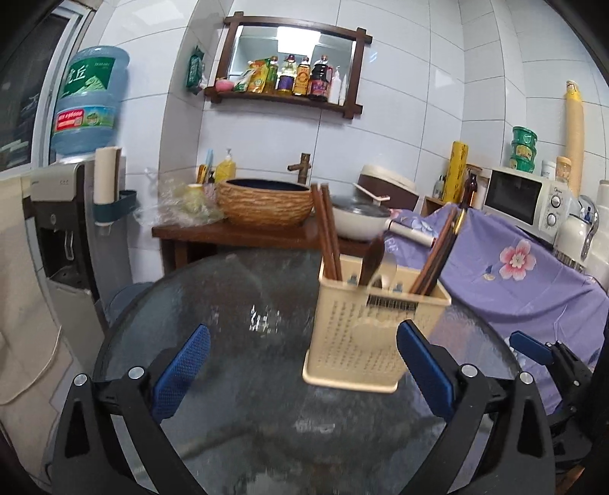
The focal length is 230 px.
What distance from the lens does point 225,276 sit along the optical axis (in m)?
0.498

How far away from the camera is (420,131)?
42.27 inches

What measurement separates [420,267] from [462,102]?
120.0 centimetres

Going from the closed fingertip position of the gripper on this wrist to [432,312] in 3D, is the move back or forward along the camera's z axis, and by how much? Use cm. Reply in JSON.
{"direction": "forward", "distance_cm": 7.9}

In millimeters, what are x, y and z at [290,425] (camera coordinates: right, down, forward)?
(-15, 191, 213)

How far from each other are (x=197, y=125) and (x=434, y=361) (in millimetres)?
1226

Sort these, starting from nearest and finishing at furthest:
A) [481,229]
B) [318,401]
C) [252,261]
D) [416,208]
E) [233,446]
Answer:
[233,446]
[318,401]
[252,261]
[481,229]
[416,208]

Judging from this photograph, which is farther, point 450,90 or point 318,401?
point 450,90

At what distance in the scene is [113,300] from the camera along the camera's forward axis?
65.2 cm

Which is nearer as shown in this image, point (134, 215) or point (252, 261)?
point (252, 261)

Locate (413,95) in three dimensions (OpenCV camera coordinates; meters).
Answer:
(0.621, -0.907, 0.980)

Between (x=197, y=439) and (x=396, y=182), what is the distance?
1.085 metres

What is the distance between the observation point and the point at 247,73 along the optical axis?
2.691 feet

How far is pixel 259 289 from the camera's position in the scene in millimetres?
476

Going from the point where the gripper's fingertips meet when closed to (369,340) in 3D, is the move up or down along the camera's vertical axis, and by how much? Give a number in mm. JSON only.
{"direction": "down", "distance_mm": 56}

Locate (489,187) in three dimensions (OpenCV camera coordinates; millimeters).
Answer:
(894, -328, 827)

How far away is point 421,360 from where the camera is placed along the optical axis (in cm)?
8.3

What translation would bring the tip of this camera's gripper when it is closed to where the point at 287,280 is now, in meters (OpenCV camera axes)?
(-0.038, 0.020, 0.397)

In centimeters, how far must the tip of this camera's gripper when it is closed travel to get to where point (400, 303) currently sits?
12.4

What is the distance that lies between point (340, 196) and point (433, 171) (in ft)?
2.431

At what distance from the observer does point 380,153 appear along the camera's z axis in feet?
3.667

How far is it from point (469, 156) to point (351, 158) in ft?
2.433

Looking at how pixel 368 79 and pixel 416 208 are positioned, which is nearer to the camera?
pixel 368 79

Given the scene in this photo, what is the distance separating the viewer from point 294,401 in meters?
0.246

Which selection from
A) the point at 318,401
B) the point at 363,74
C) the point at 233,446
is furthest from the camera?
the point at 363,74

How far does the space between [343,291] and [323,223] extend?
0.070m

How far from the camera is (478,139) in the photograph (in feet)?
3.069
